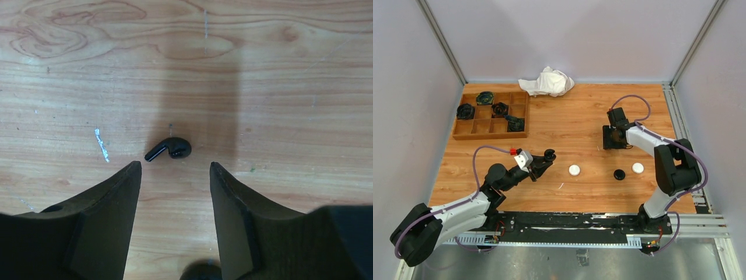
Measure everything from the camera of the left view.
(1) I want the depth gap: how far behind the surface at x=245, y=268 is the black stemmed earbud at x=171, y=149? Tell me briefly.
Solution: About 3.3 in further away.
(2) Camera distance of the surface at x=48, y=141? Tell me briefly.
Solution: Depth: 6.3 in.
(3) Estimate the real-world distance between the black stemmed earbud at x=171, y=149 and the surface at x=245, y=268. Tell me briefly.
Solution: Estimated: 3.7 in.
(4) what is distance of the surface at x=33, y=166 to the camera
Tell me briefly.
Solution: 6.6 in from the camera.
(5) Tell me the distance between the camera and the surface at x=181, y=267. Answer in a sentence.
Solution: I'd say 8.2 in.
